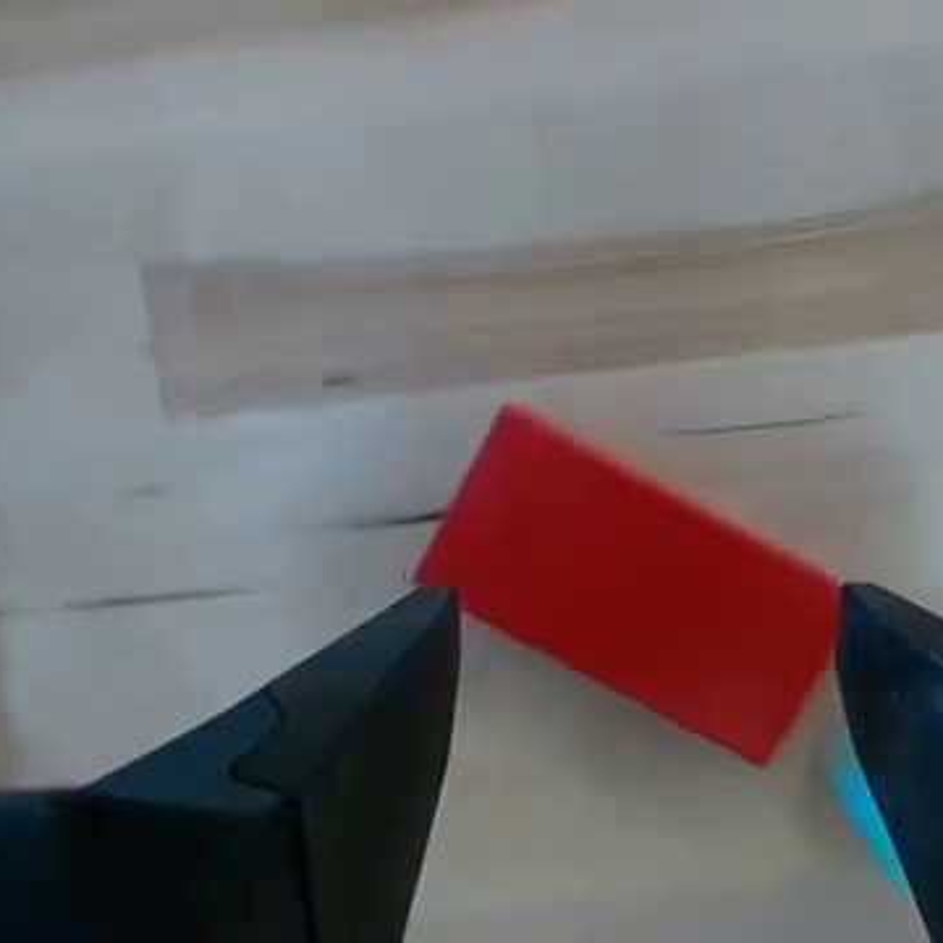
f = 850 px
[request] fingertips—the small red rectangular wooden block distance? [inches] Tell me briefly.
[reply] Right now, the small red rectangular wooden block is 0.6 inches from the gripper tips.
